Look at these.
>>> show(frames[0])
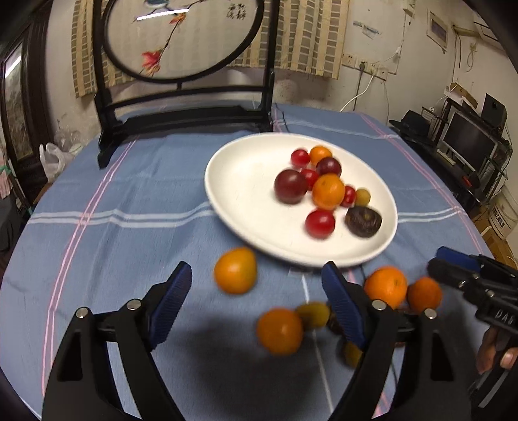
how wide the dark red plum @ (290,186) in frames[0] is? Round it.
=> Approximately 4 centimetres.
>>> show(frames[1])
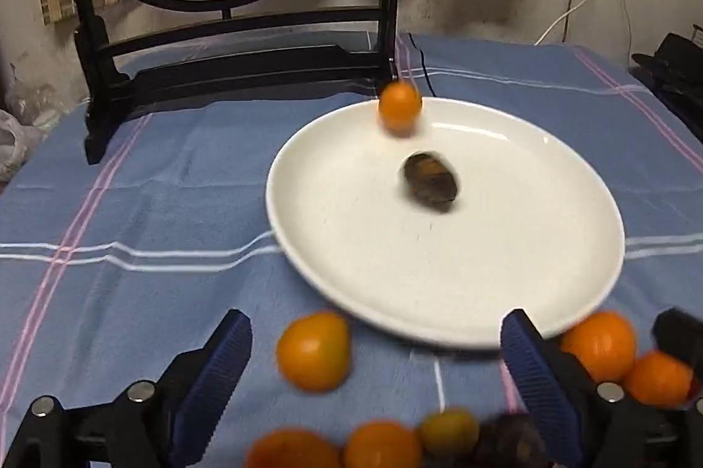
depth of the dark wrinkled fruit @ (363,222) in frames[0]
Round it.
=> Approximately 20 centimetres.
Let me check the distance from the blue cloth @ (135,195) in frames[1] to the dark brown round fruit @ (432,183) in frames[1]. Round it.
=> Approximately 25 centimetres.
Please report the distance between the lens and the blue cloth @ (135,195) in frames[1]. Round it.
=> Approximately 28 centimetres.
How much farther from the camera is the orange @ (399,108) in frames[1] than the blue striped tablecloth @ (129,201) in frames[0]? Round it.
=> 8 centimetres.
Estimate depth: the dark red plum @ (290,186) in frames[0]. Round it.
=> Approximately 22 centimetres.
